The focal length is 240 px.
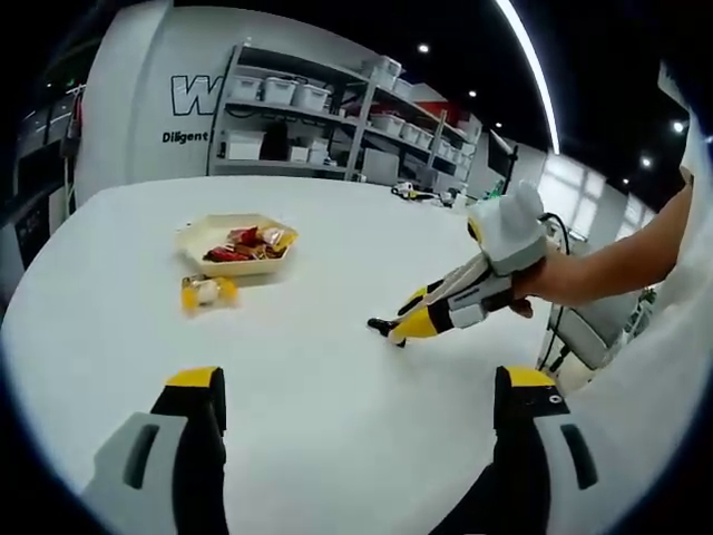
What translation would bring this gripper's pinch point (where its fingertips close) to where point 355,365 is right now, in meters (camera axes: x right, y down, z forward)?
(-0.003, 0.052, 0.109)

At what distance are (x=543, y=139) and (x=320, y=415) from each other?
643.2 centimetres

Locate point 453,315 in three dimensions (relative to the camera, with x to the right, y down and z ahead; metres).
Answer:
(0.088, 0.046, 0.210)

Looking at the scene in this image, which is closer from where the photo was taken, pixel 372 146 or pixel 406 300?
pixel 406 300

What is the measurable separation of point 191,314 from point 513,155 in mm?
2511

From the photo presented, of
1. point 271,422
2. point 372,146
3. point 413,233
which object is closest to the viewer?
point 271,422

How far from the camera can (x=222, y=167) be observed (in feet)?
6.750

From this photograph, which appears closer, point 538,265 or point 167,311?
point 538,265

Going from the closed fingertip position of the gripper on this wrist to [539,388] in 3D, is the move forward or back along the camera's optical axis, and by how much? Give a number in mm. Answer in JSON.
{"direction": "back", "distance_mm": 55}

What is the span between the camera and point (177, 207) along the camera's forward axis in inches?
18.67

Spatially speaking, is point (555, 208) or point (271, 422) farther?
point (555, 208)

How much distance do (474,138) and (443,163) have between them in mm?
1199

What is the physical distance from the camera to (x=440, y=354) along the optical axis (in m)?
0.272

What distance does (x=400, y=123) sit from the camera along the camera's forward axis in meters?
2.718

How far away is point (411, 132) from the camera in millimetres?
2921

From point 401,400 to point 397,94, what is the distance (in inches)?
125.95

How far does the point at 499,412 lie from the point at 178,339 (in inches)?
10.94

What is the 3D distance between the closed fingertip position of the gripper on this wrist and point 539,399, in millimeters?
96

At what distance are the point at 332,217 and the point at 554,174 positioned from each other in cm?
600.0

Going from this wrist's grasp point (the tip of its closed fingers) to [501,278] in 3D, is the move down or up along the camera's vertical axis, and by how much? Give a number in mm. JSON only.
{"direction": "up", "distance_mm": 40}

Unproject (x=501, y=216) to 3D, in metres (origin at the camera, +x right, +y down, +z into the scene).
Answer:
(0.127, -0.046, 0.183)

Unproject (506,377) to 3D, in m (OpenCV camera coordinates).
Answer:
(0.068, 0.052, 0.087)

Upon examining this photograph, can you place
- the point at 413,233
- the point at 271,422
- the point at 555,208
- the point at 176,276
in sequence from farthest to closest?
the point at 555,208 > the point at 413,233 > the point at 176,276 > the point at 271,422

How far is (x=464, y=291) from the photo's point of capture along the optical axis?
224mm

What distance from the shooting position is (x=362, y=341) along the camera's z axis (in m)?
0.266

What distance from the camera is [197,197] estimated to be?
57.1cm

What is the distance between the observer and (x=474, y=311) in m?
0.201
